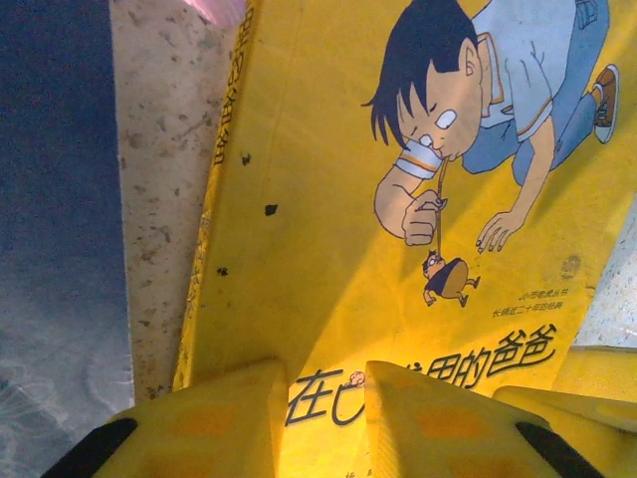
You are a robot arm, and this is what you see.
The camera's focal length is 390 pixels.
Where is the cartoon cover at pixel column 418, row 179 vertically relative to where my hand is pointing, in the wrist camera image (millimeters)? up by 43mm
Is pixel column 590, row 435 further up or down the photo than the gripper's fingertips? down
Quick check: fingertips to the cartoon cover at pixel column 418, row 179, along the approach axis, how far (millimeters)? 23mm
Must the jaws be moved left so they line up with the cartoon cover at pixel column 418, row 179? no
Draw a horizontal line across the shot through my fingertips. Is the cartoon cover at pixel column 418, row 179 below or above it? above
